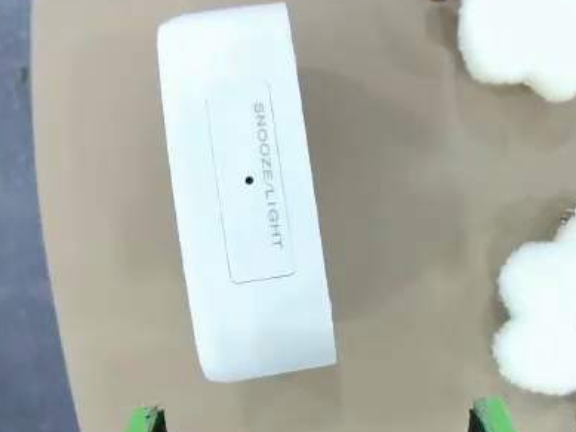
### Say the depth of the spot at (39, 345). I need it in centimetres. Leave out the unit.
118.9

### Say the depth of the clock located at (246, 250). I need it in centimetres. Leave out the unit.
17.3

### Say the depth of the spot at (21, 308). I need it in centimetres. Leave out the unit.
119.5

### Say the depth of the spot at (142, 159). I need it in centimetres. Leave out the unit.
24.8

